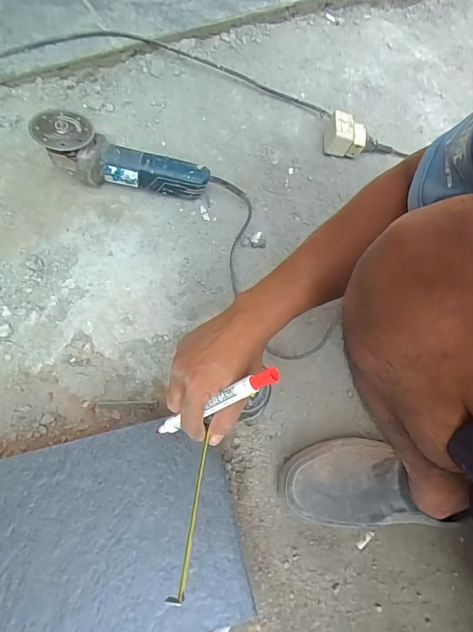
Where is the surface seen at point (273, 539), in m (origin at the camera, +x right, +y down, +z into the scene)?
(0.049, 0.289, 0.521)

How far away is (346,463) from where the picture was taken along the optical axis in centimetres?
52.3

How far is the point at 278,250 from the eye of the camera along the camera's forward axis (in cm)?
71.7

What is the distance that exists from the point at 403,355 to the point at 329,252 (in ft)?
0.589

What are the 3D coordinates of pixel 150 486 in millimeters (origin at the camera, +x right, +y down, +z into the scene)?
(-99, 194, 458)

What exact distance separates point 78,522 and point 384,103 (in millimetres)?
950

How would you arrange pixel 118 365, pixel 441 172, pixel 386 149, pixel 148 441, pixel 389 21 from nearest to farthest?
pixel 441 172 < pixel 148 441 < pixel 118 365 < pixel 386 149 < pixel 389 21

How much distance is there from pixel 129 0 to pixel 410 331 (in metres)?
1.134

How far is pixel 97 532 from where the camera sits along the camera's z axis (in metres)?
0.436

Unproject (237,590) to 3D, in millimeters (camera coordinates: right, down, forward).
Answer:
(1, 283, 417)

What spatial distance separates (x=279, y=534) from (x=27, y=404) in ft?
1.279

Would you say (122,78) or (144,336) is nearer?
(144,336)

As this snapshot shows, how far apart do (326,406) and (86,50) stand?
0.864m

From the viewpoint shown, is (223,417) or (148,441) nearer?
(223,417)

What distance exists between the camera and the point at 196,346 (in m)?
0.383

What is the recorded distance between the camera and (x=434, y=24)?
102.1cm

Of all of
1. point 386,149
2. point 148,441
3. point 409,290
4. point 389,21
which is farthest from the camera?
point 389,21

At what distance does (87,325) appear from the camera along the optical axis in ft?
1.975

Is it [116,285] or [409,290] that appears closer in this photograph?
[409,290]

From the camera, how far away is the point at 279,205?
0.752 m

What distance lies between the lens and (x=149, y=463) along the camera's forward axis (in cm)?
46.9

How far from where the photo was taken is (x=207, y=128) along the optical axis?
2.622 ft

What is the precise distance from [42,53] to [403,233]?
944 mm
